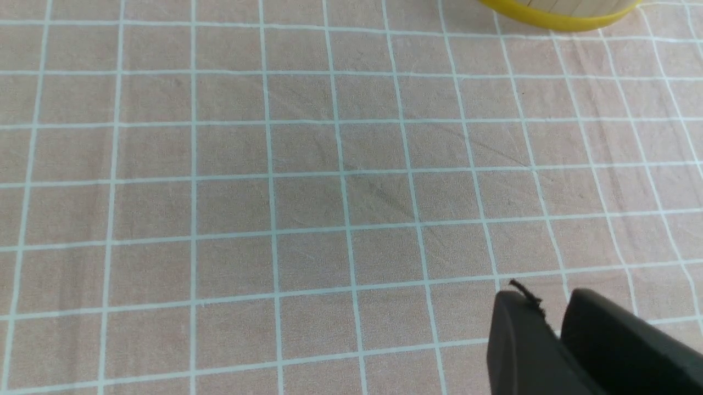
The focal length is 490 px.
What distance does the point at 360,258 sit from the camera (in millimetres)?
323

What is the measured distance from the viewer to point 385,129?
365 millimetres

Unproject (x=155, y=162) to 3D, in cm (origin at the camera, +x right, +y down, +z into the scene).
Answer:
(-13.0, -2.7, 32.3)

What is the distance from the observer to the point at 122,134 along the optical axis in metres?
0.327

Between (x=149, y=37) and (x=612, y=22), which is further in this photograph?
(x=612, y=22)

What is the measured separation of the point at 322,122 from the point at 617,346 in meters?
0.288

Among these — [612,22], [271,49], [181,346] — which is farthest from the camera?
[612,22]

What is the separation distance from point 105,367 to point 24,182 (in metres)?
0.125

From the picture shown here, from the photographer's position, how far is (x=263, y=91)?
0.358 meters

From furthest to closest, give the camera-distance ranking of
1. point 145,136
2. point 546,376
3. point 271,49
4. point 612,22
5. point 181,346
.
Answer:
point 612,22
point 271,49
point 145,136
point 181,346
point 546,376

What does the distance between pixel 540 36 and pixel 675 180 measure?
0.528 ft

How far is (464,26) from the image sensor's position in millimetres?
417

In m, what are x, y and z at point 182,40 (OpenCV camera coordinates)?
(-0.125, -0.119, 0.362)

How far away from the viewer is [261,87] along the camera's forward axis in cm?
35.9

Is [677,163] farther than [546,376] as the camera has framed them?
Yes

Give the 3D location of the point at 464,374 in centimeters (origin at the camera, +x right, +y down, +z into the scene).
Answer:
(6.8, 10.6, 30.7)

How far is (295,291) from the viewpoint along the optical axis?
1.009ft

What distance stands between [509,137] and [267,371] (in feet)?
0.800

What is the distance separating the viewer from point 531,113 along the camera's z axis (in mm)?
394

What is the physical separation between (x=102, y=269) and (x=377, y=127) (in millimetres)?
204

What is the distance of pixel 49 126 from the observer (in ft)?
1.049

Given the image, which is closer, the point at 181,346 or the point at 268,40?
the point at 181,346

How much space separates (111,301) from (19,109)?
0.471 feet
